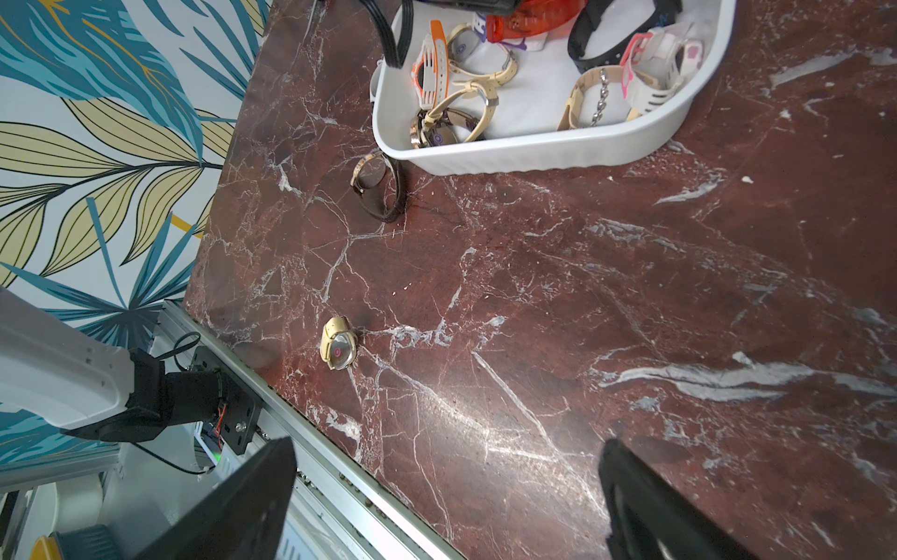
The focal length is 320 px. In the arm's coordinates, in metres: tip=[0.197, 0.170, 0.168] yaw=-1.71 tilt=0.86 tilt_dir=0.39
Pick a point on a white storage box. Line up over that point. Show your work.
White storage box: pixel (521, 144)
Where the gripper would land: (553, 402)
Error right in the image ≈ 0.007 m, after correcting for the viewing angle (in raw pixels, the point is left of the landing spot)
Error up in the image ≈ 0.151 m
Image right, in the arm's axes = (cos(yaw), sin(yaw)) = (cos(-1.71), sin(-1.71)) = (-0.139, -0.990)
Image up, in the arm's axes = (-sin(yaw), cos(yaw)) = (0.990, -0.139)
Move = error right · image right + error up · image up = 0.007 · (-0.139, -0.990) + 0.151 · (0.990, -0.139) = (0.149, -0.028) m
Goal = tip + move = (0.197, 0.170) + (0.149, -0.028) = (0.346, 0.142) m
Length of the move = √(0.149² + (-0.028)²) = 0.152 m
Lined up already (within 0.02 m)? 0.152 ≥ 0.02, so no
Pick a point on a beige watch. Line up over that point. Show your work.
Beige watch: pixel (474, 88)
Where the gripper would land: (553, 402)
Error right in the image ≈ -0.032 m
Error up in the image ≈ 0.224 m
Image right, in the arm's axes = (cos(yaw), sin(yaw)) = (cos(-1.71), sin(-1.71)) = (-0.139, -0.990)
Image up, in the arm's axes = (-sin(yaw), cos(yaw)) = (0.990, -0.139)
Move = error right · image right + error up · image up = -0.032 · (-0.139, -0.990) + 0.224 · (0.990, -0.139) = (0.226, 0.001) m
Goal = tip + move = (0.197, 0.170) + (0.226, 0.001) = (0.423, 0.171) m
Length of the move = √(0.226² + 0.001²) = 0.226 m
Lined up already (within 0.02 m)? 0.226 ≥ 0.02, so no
